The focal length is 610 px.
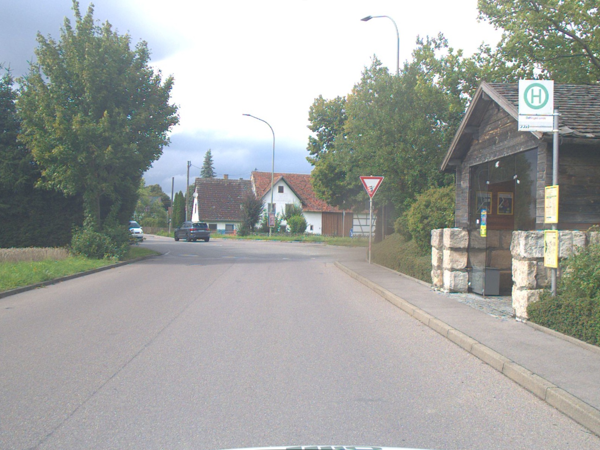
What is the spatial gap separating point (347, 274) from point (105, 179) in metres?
13.2

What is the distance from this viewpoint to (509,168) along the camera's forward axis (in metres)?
13.3

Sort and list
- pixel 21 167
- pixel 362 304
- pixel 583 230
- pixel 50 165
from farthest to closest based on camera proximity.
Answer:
pixel 21 167 → pixel 50 165 → pixel 362 304 → pixel 583 230

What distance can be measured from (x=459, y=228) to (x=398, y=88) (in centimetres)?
1016

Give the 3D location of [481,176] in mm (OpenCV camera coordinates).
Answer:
(3995, -1009, 13300)

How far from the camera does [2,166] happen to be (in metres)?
26.4

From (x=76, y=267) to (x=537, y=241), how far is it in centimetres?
1412

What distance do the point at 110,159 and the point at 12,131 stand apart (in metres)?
7.73

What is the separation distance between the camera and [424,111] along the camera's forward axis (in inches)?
932

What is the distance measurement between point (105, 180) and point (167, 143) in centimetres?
483

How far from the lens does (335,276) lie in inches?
713

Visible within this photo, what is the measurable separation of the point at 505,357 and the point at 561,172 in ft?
9.22

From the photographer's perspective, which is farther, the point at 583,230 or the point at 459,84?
the point at 459,84

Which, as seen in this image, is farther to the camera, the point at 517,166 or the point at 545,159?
the point at 517,166

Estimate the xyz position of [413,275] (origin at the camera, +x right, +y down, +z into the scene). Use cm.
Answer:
(300, 127, 1604)

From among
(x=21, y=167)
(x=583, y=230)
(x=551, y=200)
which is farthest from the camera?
(x=21, y=167)

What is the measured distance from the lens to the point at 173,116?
1030 inches

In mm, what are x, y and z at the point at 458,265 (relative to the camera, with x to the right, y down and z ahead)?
(3357, 818, 12795)

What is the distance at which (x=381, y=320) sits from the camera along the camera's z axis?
9871 millimetres

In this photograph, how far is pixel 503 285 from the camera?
1331 cm

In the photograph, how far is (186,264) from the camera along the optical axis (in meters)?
23.6

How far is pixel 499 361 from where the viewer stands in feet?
21.6

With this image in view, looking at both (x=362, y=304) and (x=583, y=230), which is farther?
(x=362, y=304)
